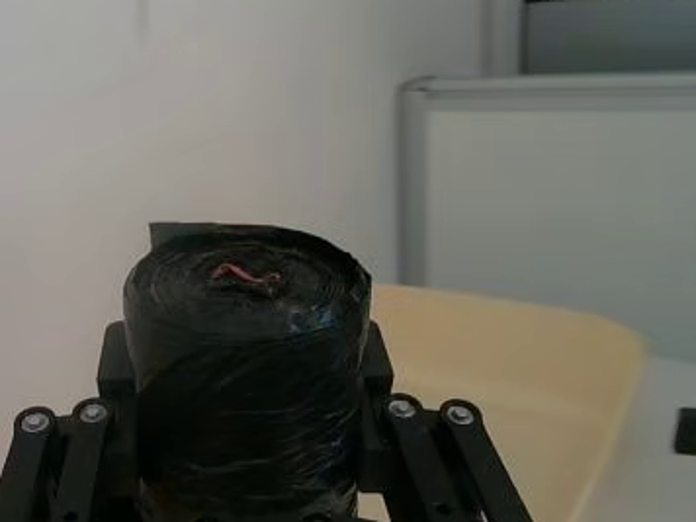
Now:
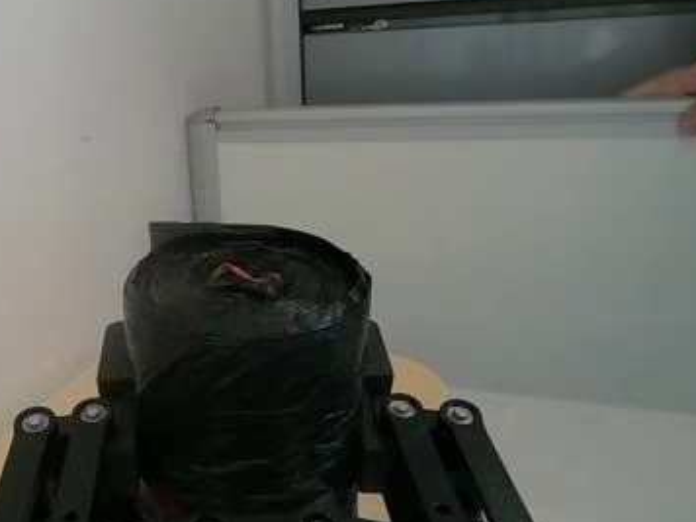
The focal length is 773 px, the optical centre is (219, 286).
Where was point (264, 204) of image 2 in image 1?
[472, 172]
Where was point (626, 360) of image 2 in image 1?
out of view
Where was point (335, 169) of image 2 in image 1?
[548, 139]
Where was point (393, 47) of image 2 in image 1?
[625, 14]
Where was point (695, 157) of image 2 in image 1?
out of view
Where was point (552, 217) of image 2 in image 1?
out of view
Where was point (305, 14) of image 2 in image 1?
out of view
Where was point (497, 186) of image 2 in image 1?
out of view
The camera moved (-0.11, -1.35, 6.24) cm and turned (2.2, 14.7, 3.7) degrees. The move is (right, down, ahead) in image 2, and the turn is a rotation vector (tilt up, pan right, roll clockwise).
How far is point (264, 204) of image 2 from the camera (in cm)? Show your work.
In image 1: (472, 172)
Lens distortion: small
Without the rotation = (472, 172) rotated by (-2.2, -14.7, -3.7) degrees = (258, 198)
Shift in x = 258 − 264 = -6 px, too small to triangulate
Depth by eye ≈ 86.6 cm
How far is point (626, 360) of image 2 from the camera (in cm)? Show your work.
In image 1: out of view, so can't triangulate
Depth by eye ≈ 77.6 cm
